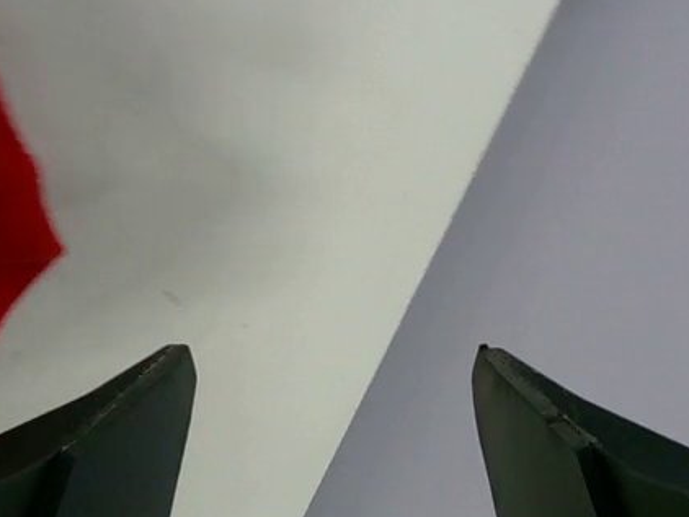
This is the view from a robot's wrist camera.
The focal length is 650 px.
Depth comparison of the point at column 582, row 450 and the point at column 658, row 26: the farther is the point at column 658, row 26.
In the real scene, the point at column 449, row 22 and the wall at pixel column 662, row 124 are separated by 161 mm, point to point.
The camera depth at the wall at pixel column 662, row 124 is 356 mm.
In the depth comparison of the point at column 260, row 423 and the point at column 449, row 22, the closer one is the point at column 449, row 22.
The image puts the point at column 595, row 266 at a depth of 370 mm.
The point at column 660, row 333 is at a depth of 354 mm.
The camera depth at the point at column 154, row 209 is 193 mm.
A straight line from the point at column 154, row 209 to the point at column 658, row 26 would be 306 mm long.
